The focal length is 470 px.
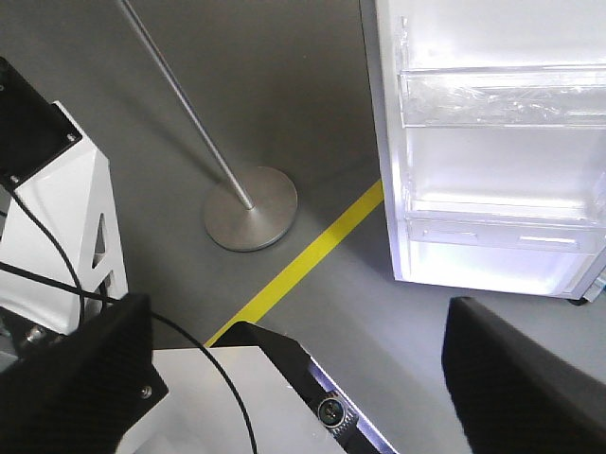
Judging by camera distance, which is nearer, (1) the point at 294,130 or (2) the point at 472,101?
(2) the point at 472,101

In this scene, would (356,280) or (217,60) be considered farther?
(217,60)

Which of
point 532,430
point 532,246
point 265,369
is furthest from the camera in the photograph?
point 265,369

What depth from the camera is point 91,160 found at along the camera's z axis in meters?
0.500

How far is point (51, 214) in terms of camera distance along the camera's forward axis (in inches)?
18.23

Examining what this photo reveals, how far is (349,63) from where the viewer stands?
155.0cm

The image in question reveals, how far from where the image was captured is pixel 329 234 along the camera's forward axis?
123.4 centimetres

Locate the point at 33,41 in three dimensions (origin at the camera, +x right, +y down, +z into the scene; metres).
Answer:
(-1.324, -0.847, 2.244)

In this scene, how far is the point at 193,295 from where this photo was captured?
1.237 m

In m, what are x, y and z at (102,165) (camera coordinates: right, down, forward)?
(-0.234, -0.058, 0.530)

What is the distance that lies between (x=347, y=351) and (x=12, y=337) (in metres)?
0.760

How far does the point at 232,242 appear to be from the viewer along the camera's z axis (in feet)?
4.170

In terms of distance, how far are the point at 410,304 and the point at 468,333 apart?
1004 millimetres

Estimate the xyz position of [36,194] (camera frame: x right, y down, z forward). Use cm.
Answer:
(-27.5, -2.4, 47.2)

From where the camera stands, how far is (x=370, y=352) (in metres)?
1.047

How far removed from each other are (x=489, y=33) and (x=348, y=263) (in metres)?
0.767

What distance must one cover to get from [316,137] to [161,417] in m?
1.035

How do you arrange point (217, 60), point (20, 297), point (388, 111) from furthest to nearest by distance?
1. point (217, 60)
2. point (388, 111)
3. point (20, 297)

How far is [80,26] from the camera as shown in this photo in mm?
2187

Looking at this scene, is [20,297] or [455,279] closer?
[20,297]

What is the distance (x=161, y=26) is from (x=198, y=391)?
6.025 ft

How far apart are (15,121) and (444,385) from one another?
34.94 inches

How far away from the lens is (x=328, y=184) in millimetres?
1315
